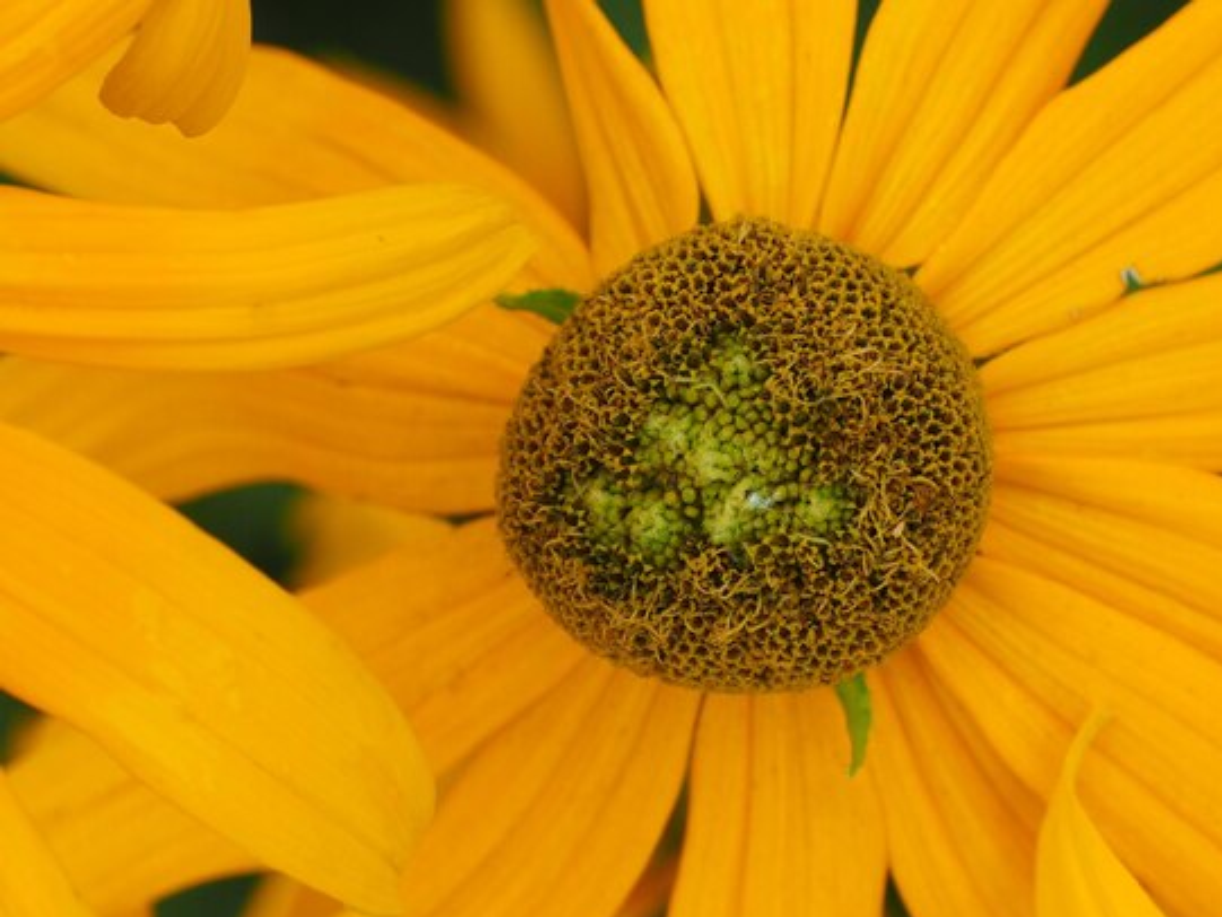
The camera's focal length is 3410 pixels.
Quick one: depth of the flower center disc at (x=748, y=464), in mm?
135 mm

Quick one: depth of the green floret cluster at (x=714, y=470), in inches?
5.3 in

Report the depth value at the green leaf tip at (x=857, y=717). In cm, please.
14.4 cm

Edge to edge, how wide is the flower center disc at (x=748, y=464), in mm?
20 mm

